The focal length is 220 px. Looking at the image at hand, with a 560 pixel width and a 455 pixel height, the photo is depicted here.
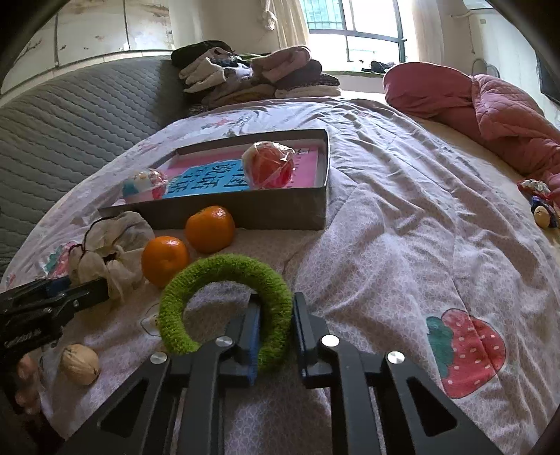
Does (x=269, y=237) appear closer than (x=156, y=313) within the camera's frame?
No

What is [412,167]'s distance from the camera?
243 millimetres

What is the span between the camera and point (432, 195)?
0.184 metres

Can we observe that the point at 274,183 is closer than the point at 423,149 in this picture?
Yes

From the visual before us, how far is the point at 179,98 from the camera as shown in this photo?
3.500 ft

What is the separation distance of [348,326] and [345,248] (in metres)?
0.061

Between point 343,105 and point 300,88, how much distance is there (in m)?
0.611

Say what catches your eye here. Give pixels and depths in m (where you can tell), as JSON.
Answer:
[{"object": "green fuzzy ring", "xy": [228, 301]}, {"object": "shallow grey box", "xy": [280, 210], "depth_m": 0.173}, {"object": "walnut", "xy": [79, 364]}]

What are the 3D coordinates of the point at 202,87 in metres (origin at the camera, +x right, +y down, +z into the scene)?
(-0.470, -0.988, 1.020)

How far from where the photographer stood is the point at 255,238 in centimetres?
17.6

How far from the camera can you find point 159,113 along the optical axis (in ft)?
3.082

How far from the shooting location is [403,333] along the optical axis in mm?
94

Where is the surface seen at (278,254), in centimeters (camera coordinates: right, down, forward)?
(0.1, 0.7, 15.7)

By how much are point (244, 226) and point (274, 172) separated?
0.055 metres

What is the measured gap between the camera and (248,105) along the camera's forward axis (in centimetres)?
79.3

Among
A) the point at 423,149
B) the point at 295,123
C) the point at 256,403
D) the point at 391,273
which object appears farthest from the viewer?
the point at 295,123

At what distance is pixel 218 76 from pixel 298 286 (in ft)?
4.588

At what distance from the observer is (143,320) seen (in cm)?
12.5
